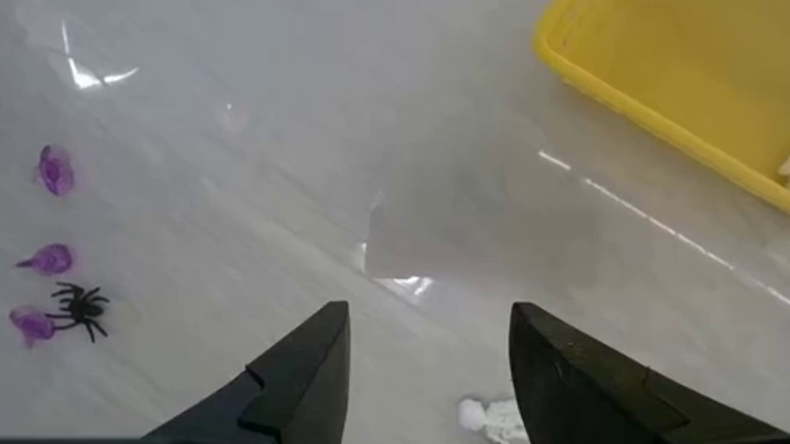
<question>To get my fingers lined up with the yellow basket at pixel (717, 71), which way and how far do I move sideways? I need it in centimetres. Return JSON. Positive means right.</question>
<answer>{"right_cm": 11.8}</answer>
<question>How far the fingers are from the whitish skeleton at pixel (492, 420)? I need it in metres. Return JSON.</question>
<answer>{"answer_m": 0.141}</answer>
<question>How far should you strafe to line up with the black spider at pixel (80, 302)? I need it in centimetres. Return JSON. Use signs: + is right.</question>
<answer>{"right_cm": -16.8}</answer>
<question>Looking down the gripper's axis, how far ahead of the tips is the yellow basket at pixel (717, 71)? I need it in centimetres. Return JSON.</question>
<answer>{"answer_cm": 12.3}</answer>
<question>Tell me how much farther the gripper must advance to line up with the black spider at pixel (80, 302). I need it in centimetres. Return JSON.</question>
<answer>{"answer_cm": 13.8}</answer>
